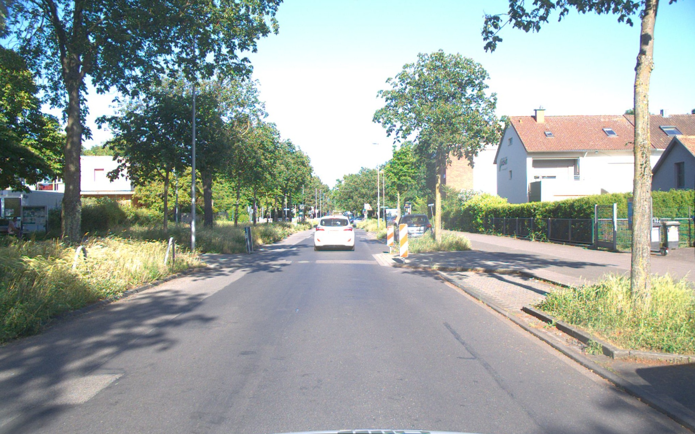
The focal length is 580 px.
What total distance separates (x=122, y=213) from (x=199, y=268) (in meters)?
28.2

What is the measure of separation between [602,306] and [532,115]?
4451cm

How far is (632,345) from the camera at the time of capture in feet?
21.9

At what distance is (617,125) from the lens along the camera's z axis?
4767 cm

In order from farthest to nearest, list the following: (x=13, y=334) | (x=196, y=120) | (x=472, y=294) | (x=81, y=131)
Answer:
(x=196, y=120)
(x=81, y=131)
(x=472, y=294)
(x=13, y=334)

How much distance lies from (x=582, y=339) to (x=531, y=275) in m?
7.36

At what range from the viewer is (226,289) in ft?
40.2

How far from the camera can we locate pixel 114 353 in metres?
6.71

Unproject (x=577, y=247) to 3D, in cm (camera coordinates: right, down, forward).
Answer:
(848, 123, 2205)

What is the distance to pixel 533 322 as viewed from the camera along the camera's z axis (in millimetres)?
8536

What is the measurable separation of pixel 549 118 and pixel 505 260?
113 feet

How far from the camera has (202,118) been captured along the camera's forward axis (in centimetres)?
2421

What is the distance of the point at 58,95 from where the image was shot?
2050 centimetres

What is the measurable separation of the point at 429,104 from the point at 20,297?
1908 cm

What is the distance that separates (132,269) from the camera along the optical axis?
1393cm

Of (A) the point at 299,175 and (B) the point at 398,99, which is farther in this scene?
(A) the point at 299,175

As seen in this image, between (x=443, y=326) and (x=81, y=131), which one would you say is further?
(x=81, y=131)

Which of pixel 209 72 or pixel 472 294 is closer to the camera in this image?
pixel 472 294

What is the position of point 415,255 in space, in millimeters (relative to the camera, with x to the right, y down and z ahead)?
(2266, 1444, 21336)

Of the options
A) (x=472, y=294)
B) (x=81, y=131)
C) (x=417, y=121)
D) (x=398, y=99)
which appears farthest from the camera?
(x=398, y=99)

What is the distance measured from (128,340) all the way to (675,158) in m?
25.2

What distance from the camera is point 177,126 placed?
83.7ft

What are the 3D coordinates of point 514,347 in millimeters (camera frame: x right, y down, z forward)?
(1947, 1535, 7036)
